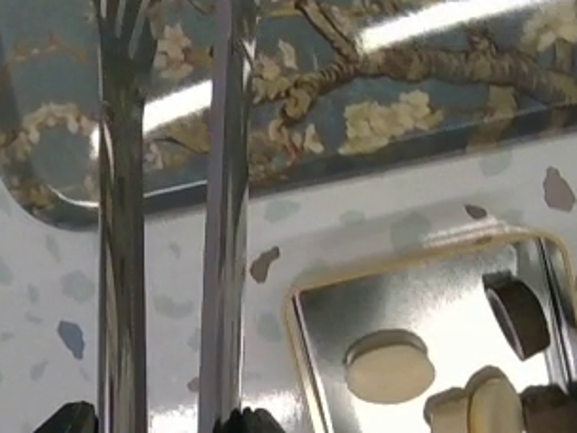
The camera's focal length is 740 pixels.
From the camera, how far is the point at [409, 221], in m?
0.353
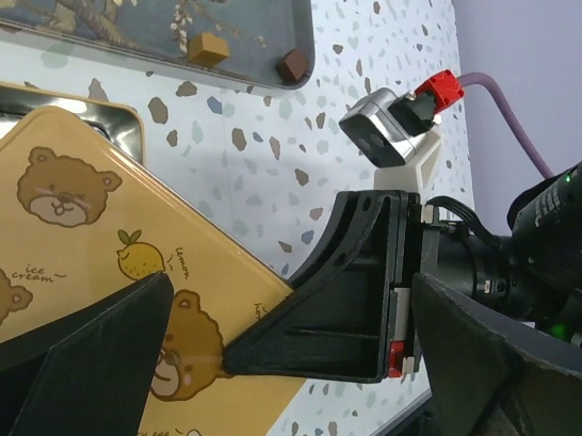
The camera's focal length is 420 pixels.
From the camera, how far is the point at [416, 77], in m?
0.576
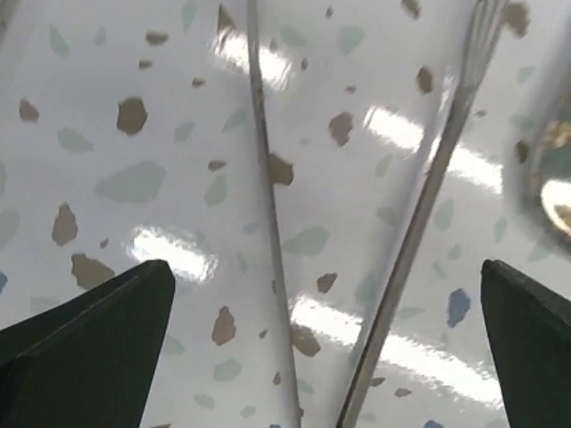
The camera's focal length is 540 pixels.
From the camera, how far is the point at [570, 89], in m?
0.259
